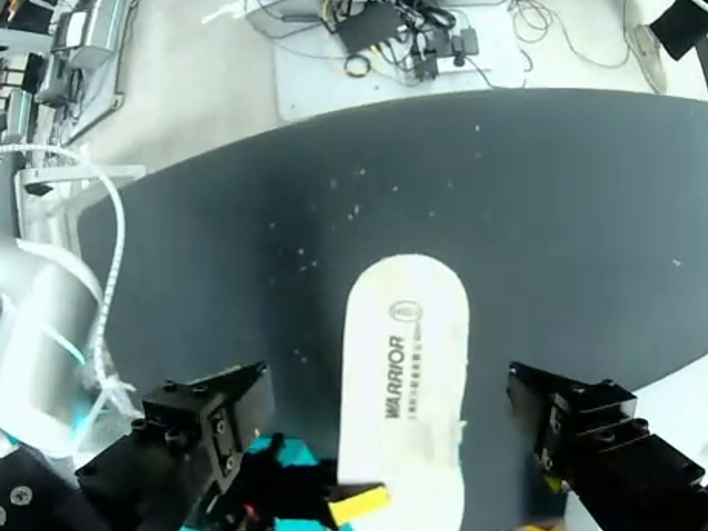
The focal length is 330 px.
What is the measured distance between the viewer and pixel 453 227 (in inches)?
12.12

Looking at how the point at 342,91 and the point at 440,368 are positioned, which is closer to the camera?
the point at 440,368

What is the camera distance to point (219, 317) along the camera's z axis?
0.40 meters

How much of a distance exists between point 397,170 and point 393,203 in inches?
1.34

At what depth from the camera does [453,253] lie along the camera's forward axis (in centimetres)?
31.4

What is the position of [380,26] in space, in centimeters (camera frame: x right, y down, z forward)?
(6.4, -73.1, 80.5)

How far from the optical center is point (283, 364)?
0.39 m

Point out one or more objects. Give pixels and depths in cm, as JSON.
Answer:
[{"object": "dark bench", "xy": [577, 219], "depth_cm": 27.5}, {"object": "white insole", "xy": [408, 371], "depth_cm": 16.9}]

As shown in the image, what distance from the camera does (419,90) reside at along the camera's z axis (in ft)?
2.80

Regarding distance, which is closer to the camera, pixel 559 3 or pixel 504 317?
pixel 504 317

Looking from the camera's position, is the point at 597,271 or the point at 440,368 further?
the point at 597,271

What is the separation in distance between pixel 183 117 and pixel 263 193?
3.698 feet

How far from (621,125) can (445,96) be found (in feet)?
0.66

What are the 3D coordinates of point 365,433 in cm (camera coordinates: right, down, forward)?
(0.5, 10.0, 17.6)

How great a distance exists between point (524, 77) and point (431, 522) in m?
1.05

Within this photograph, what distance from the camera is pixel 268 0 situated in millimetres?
675

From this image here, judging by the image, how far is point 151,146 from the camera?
1.20 metres

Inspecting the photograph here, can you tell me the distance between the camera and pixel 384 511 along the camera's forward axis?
0.18m
